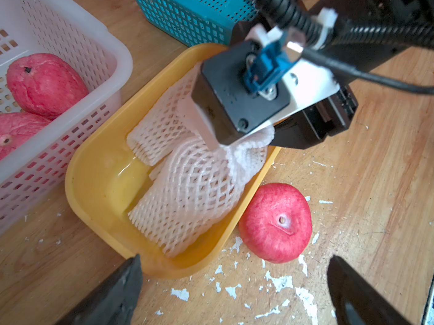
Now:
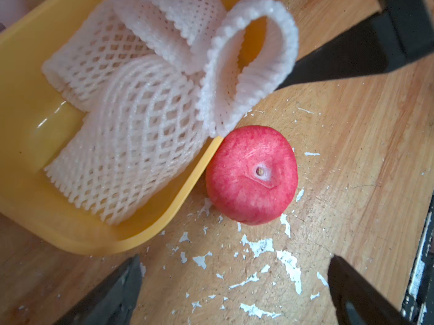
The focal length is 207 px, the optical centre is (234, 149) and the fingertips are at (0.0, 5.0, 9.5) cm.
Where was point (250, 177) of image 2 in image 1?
[274, 225]
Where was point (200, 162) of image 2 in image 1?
[237, 212]
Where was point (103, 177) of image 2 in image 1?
[168, 218]
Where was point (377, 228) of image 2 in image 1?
[387, 273]
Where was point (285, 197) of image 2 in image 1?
[301, 242]
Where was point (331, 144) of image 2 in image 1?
[342, 194]
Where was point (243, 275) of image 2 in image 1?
[266, 307]
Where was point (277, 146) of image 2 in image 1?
[295, 201]
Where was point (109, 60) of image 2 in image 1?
[171, 131]
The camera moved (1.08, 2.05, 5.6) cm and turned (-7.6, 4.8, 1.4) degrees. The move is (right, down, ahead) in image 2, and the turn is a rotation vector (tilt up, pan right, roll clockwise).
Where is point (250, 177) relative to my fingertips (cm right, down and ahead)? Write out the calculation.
Match in image 1: (274, 225)
Lens distortion: small, but non-square pixels can throw off triangulation
Depth by eye: about 14.5 cm
Right of the camera: about 1.1 cm
Down from the camera: about 1.8 cm
Offset = (right, down, depth) - fingertips = (1.1, 1.8, 14.5) - (0.0, 5.0, 9.5) = (1.1, -3.2, 5.0) cm
Between the fingers? no
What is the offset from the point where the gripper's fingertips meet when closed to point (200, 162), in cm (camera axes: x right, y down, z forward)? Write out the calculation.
Match in image 1: (237, 212)
Lens distortion: small
With the camera's turn undone = (237, 212) rotated by (7.6, -4.8, -1.4) degrees = (221, 183)
Disparity in x = 221 - 200 = 21 px
Pixels from centre = 221 - 234 = -13 px
Depth = (focal length * move right - pixels from centre * move ahead) / disparity = (207 * 1.08 - (-13) * 5.6) / 21 = (223.56 - (-72.8)) / 21 = 296.36 / 21 = 14.1 cm
Right of the camera = (x - centre x) * depth / focal length = (200 - 234) * 14.1 / 207 = -2.3 cm
Down from the camera = (y - centre y) * depth / focal length = (162 - 149) * 14.1 / 207 = 0.9 cm
Offset = (right, down, depth) - fingertips = (-2.3, 0.9, 14.1) - (0.0, 5.0, 9.5) = (-2.3, -4.1, 4.6) cm
Between the fingers? no
